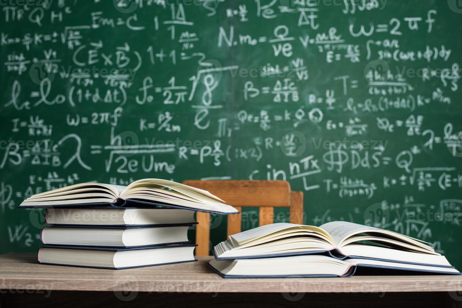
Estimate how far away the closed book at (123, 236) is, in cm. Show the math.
Endpoints: (41, 237), (187, 237)
Actual size ≈ 31.8 cm
Size in the image = 187 - 41 = 146 px
Focal length ≈ 380 px
Depth = focal length * actual size / size in the image = 380 * 31.8 / 146 = 82.8 cm
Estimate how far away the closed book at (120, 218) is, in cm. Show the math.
Endpoints: (45, 217), (194, 217)
Actual size ≈ 32.3 cm
Size in the image = 194 - 45 = 149 px
Depth = focal length * actual size / size in the image = 380 * 32.3 / 149 = 82.4 cm
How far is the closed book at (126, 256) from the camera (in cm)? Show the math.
Endpoints: (37, 259), (194, 256)
Actual size ≈ 33.9 cm
Size in the image = sqrt((194 - 37)^2 + (259 - 256)^2) = 157 px
Depth = focal length * actual size / size in the image = 380 * 33.9 / 157 = 82.1 cm
